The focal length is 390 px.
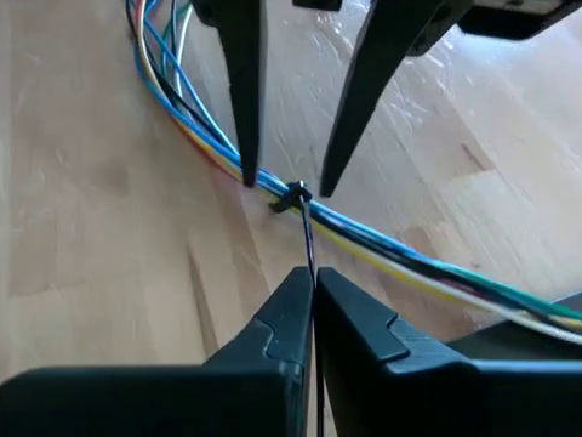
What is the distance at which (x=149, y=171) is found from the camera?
165mm

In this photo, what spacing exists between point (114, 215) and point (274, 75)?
4.40 inches

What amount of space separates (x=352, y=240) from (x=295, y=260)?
0.082 ft

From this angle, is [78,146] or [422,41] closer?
[422,41]

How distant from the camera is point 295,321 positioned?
0.233 ft

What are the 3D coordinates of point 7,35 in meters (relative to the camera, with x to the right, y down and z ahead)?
(-0.142, -0.092, 0.191)

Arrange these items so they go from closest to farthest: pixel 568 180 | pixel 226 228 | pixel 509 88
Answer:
pixel 226 228, pixel 568 180, pixel 509 88

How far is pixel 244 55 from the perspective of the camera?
0.430 ft

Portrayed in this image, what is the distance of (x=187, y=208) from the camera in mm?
160

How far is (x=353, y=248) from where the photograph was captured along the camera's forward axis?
0.16 meters

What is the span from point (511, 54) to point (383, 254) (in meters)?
0.19

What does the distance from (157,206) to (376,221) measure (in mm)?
93

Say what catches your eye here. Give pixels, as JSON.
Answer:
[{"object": "cables", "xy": [400, 256]}]

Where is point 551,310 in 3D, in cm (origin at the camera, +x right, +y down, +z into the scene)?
(10.1, 3.6, 15.4)

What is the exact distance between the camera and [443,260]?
0.17m

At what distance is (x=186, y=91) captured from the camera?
191 mm

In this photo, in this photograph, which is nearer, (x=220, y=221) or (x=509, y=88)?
(x=220, y=221)

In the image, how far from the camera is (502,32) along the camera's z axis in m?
0.15
